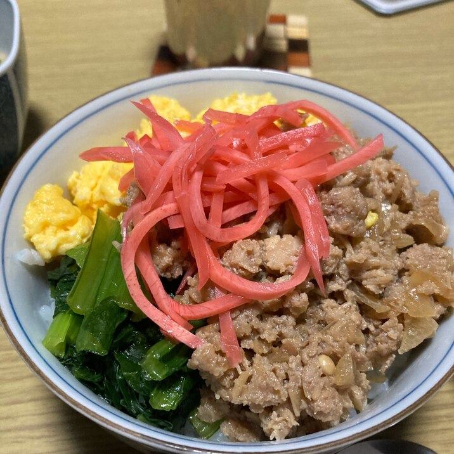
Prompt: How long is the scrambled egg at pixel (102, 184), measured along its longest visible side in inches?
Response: That's around 3.7 inches.

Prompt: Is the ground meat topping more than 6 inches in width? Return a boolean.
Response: False

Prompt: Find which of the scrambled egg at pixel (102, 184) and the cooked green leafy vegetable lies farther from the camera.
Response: The scrambled egg is deeper.

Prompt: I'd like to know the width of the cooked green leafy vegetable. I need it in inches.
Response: It's about 1.6 inches across.

